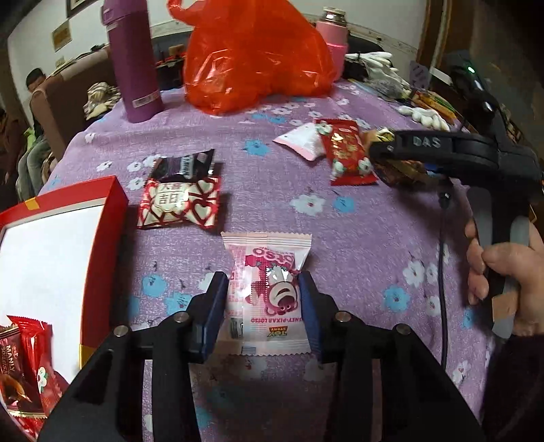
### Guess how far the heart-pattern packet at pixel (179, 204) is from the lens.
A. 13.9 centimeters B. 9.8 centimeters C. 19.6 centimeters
A. 13.9 centimeters

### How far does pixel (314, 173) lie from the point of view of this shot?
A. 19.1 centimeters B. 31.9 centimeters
A. 19.1 centimeters

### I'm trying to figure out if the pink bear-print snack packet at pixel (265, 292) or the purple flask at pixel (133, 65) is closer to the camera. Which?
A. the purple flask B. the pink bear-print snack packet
B. the pink bear-print snack packet

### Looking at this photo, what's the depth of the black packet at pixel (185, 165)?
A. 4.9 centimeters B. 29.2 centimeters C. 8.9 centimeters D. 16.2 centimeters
D. 16.2 centimeters

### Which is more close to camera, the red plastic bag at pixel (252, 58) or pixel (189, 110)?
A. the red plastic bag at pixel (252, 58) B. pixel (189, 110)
A. the red plastic bag at pixel (252, 58)

